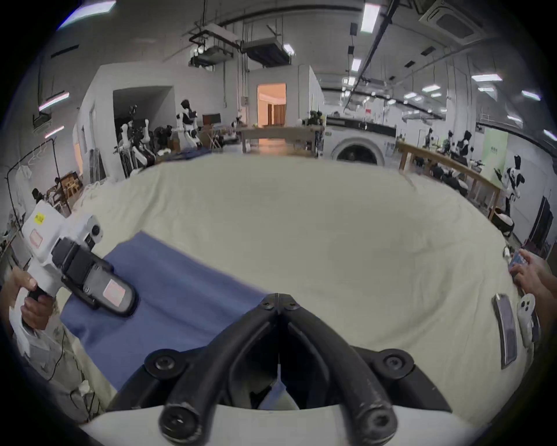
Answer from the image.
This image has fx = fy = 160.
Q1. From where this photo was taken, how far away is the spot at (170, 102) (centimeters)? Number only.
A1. 326

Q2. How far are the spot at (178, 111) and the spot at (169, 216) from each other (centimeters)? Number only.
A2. 520

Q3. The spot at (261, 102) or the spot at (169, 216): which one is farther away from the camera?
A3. spot at (261, 102)

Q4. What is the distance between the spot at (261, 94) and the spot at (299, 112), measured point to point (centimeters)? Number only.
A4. 183

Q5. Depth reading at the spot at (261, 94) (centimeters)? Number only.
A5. 528

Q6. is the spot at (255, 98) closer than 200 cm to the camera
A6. no

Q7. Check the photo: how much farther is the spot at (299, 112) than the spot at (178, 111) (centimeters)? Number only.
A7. 155

